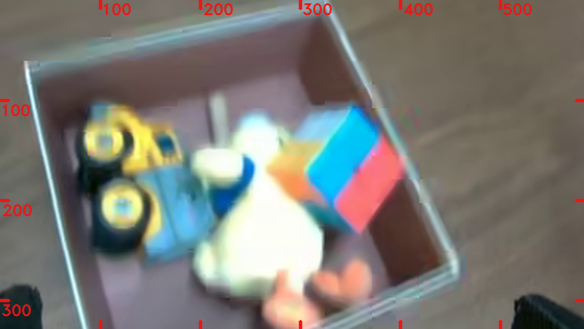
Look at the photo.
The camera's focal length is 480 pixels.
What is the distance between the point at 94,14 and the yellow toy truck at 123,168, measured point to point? The distance is about 169 mm.
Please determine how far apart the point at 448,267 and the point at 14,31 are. I get 353 mm.
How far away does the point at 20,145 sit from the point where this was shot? The depth is 333 mm.
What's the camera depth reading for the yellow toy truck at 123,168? Looks like 283 mm.
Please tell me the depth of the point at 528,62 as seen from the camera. Roughly 452 mm from the viewpoint.
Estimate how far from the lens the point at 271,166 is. Close to 291 mm.
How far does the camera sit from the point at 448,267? The camera is 272 mm from the point at 448,267.
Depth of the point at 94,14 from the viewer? About 380 mm from the camera.
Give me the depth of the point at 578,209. Roughly 407 mm.
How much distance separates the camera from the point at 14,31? Roughly 361 mm.
